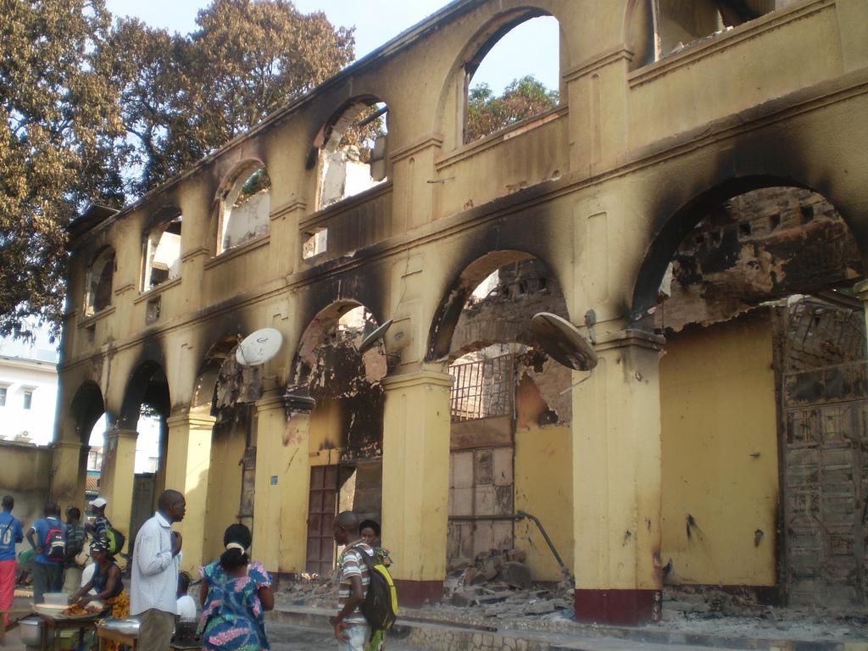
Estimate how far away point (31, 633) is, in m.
7.555
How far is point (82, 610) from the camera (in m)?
7.473
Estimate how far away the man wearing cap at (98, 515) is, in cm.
922.7
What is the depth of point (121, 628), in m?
6.516
